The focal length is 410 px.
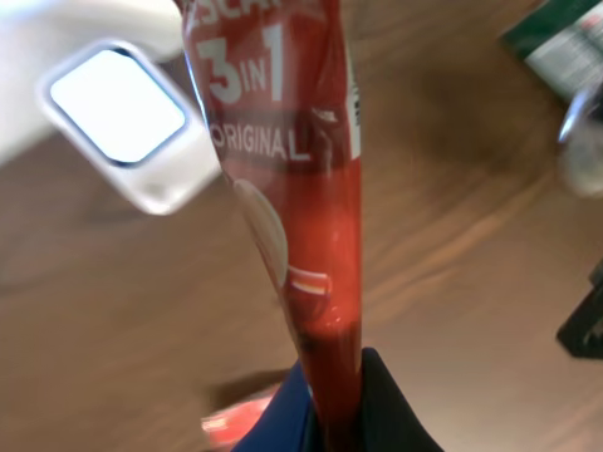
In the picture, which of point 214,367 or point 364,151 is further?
point 364,151

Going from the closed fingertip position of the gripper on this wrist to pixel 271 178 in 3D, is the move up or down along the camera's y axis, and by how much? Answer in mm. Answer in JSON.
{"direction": "up", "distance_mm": 40}

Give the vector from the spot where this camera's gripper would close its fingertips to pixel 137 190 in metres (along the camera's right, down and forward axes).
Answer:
(-0.141, -0.063, 0.253)

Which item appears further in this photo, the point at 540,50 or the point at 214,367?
the point at 540,50

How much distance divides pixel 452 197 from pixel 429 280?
88 millimetres

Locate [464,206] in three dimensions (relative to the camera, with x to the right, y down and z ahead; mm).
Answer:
(162, -19, 393)

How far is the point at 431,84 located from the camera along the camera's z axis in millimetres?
428

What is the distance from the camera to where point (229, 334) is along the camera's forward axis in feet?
1.210

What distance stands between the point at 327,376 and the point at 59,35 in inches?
15.54

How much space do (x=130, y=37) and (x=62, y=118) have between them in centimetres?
11.4

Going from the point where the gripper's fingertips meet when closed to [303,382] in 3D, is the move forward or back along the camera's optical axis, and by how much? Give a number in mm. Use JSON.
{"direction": "back", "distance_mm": 20}

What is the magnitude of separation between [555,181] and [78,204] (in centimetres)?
47.3

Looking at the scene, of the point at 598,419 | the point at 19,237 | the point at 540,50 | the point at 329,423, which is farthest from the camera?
the point at 540,50

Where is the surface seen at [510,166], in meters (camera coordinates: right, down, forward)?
(0.215, -0.062, 0.403)

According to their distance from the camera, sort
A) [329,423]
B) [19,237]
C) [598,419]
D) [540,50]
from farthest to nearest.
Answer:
[540,50] → [19,237] → [598,419] → [329,423]

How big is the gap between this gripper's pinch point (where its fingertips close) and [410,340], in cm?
29.2

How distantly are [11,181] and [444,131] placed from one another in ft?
1.407

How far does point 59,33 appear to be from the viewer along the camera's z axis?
34.9cm

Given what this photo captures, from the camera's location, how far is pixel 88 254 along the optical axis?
390 mm

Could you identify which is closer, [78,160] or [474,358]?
[474,358]

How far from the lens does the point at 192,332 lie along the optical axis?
37.0cm

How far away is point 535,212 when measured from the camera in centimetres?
39.0

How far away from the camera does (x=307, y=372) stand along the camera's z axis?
0.066 m

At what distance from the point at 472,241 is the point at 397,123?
14.2cm

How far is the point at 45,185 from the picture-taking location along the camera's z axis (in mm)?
409

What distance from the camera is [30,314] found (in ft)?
1.240

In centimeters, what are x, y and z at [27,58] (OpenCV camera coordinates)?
(-22.5, -13.8, 35.1)
